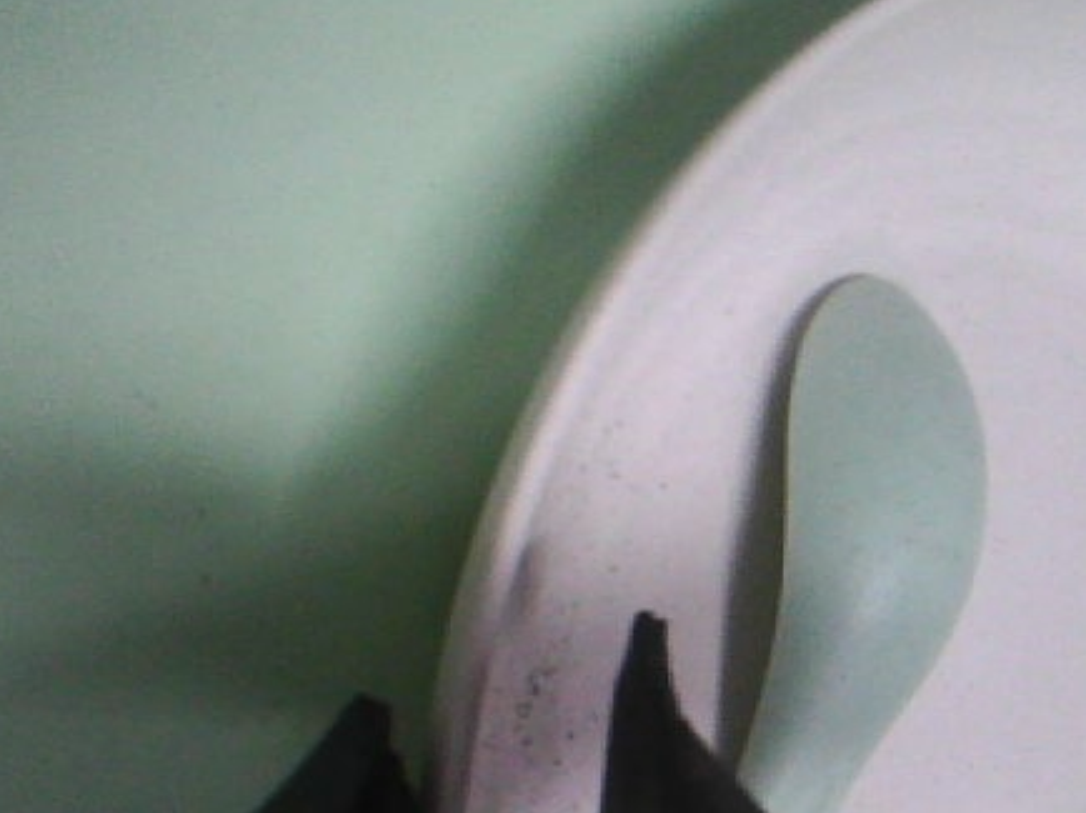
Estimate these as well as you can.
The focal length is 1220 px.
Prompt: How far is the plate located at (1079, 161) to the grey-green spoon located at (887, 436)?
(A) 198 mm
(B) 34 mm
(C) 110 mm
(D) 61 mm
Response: D

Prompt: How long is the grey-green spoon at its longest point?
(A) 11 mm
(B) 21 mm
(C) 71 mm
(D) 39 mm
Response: C

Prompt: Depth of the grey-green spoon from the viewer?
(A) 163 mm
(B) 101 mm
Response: A

